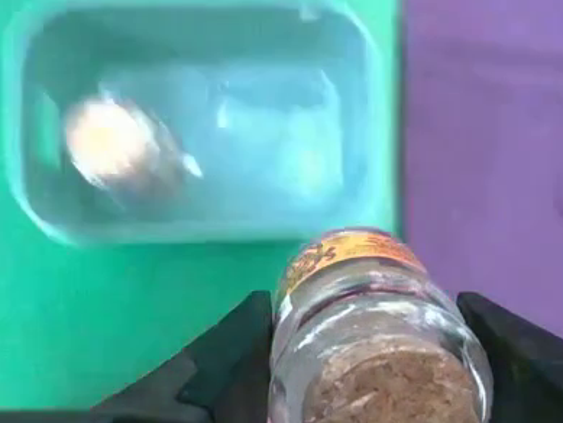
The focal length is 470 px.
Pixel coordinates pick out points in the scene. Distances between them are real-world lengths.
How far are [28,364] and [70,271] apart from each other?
55mm

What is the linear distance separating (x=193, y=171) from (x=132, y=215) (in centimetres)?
4.0

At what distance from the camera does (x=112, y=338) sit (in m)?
0.263

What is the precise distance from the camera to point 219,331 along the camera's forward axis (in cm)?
8.5

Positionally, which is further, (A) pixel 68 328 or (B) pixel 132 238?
(A) pixel 68 328

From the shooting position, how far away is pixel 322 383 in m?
0.072

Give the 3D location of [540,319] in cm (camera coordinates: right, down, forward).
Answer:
(14.7, 6.1, 25.1)

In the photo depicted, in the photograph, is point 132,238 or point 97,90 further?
point 97,90

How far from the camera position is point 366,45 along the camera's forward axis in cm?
20.9

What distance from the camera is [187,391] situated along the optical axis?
0.205 feet

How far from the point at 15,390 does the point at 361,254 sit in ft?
0.808

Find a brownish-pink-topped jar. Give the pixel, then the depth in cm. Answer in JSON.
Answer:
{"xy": [379, 357], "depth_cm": 7.1}

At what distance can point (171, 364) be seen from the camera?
2.82 inches

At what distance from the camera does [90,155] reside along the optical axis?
204mm

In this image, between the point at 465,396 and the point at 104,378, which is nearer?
the point at 465,396

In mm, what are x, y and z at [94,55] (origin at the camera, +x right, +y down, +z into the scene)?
(-92, -77, 245)

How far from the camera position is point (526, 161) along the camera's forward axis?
10.08 inches
